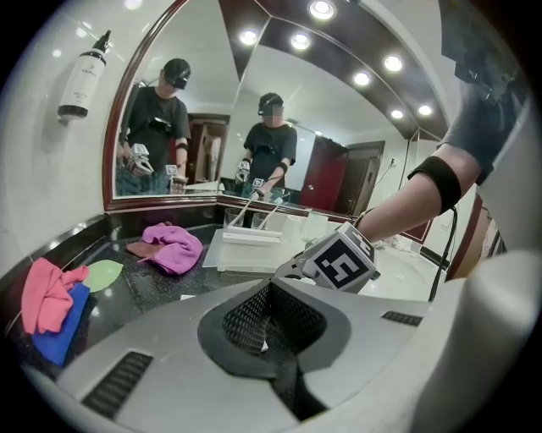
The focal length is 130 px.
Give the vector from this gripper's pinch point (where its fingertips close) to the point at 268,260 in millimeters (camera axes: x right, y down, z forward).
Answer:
(-4, 71, 216)

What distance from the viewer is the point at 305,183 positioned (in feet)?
6.643

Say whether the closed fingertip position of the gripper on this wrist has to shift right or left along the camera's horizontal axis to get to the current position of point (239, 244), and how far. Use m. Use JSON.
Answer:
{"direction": "left", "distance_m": 0.091}

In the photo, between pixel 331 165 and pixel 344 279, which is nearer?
pixel 344 279

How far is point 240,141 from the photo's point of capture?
162.6cm

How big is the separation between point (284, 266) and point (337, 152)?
2.380 metres

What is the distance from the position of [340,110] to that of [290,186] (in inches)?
52.47

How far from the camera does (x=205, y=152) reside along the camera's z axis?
85.90 inches

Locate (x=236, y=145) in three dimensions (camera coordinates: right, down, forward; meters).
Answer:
(-0.430, -0.956, 1.639)

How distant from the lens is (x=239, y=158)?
5.608ft

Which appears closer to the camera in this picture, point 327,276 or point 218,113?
point 327,276

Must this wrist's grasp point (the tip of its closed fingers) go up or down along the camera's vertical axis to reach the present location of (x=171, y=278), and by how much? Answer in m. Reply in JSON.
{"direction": "down", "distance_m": 0.093}

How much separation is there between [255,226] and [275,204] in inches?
5.32

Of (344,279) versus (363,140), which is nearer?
(344,279)

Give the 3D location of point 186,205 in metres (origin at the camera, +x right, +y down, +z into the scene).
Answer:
(-0.283, -0.031, 0.405)

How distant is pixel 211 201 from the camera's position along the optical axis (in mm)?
481

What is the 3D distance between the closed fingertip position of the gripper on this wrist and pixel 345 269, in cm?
9.1

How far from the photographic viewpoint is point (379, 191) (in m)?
1.317

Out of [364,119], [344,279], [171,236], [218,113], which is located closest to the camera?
[344,279]

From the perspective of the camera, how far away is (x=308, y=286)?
89mm

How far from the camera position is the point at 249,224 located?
1.796 feet

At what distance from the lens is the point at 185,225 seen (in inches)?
16.87

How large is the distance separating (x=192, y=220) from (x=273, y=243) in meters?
0.314

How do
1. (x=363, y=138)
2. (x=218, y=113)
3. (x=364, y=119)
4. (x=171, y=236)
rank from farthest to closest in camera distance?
1. (x=218, y=113)
2. (x=363, y=138)
3. (x=364, y=119)
4. (x=171, y=236)

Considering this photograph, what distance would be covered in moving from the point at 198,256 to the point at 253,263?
0.151 m

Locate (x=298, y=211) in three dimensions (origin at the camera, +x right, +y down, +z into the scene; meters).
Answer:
(0.146, -0.010, 0.593)

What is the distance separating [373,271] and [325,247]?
0.064m
